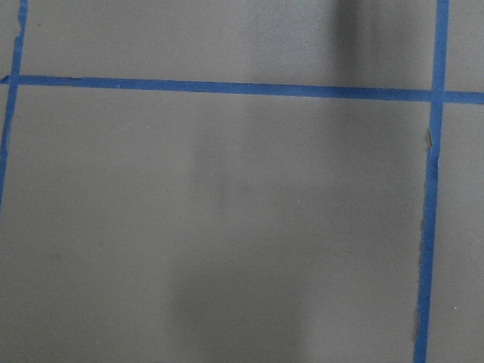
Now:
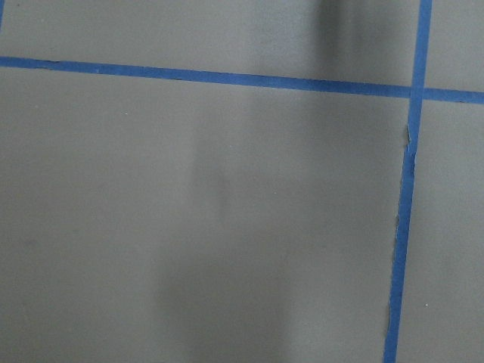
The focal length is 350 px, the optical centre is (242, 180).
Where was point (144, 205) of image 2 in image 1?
[168, 216]
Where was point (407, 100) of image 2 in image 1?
[428, 103]
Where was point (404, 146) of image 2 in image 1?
[427, 150]
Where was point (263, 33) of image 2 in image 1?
[281, 43]
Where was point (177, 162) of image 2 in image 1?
[199, 172]
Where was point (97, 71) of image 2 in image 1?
[118, 86]
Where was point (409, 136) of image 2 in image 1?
[431, 140]
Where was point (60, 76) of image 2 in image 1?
[83, 92]
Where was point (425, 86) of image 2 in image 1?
[445, 89]
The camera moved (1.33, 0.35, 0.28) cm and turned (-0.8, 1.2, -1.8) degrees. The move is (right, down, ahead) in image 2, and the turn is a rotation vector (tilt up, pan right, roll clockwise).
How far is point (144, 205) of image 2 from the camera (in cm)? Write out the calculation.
In image 1: (168, 216)
Lens distortion: small
With the camera's turn undone = (168, 216) rotated by (0.8, -1.2, 1.8) degrees = (159, 209)
Disparity in x = 159 - 144 = 15 px
Pixels from centre = 159 - 242 = -83 px
Depth = (focal length · move right - pixels from centre · move ahead) / disparity = (350 · 1.33 - (-83) · 0.28) / 15 = (465.5 - (-23.24)) / 15 = 488.74 / 15 = 32.6 cm
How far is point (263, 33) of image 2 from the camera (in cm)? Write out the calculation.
In image 1: (281, 43)
Lens distortion: small
With the camera's turn undone = (281, 43) rotated by (0.8, -1.2, 1.8) degrees = (278, 39)
Disparity in x = 278 - 263 = 15 px
Pixels from centre = 278 - 242 = 36 px
Depth = (focal length · move right - pixels from centre · move ahead) / disparity = (350 · 1.33 - 36 · 0.28) / 15 = (465.5 - 10.08) / 15 = 455.42 / 15 = 30.4 cm
